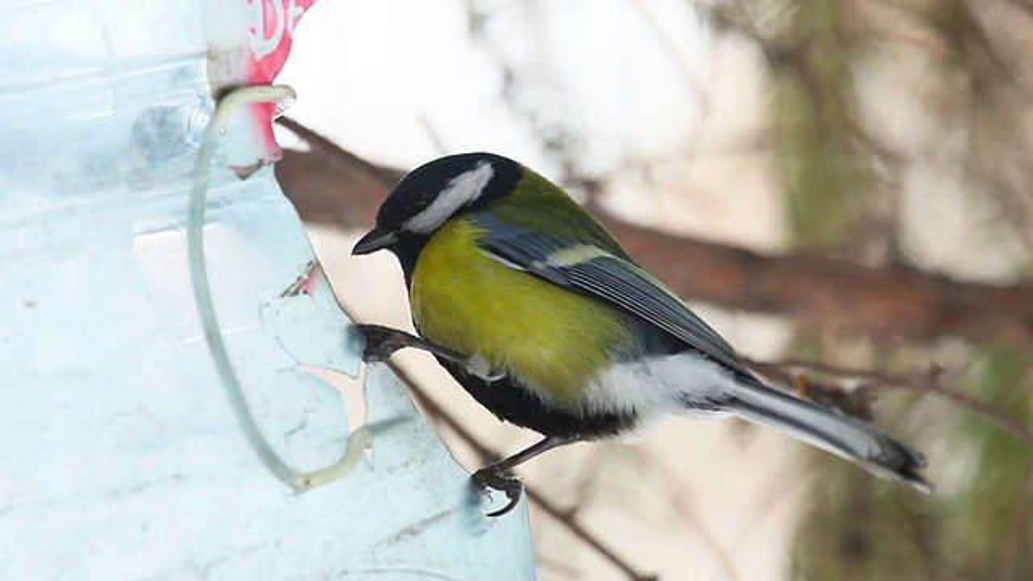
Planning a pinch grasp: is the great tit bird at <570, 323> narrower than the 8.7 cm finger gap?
Yes.
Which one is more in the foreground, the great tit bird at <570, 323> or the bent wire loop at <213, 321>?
The bent wire loop is in front.
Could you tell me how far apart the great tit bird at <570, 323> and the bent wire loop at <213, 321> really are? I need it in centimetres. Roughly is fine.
About 14 cm, straight-line.
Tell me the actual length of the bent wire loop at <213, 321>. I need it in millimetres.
Probably 71 mm.
